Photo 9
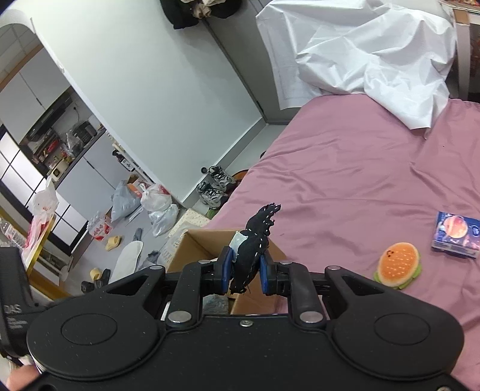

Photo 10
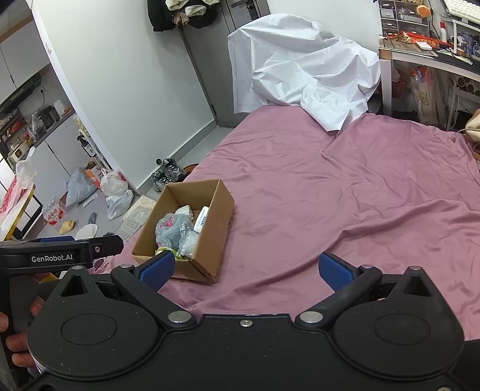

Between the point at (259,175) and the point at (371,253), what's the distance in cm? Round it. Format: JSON {"estimate_cm": 33}
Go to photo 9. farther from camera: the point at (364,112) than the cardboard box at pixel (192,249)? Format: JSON {"estimate": true}
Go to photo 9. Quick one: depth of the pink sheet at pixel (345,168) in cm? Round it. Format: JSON {"estimate_cm": 38}
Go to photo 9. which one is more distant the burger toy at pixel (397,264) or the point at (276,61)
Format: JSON {"estimate": "point at (276,61)"}
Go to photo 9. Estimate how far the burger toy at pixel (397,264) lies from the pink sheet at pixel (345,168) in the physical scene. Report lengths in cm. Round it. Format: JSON {"estimate_cm": 22}
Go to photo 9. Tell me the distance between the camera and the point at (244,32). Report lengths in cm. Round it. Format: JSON {"estimate_cm": 108}
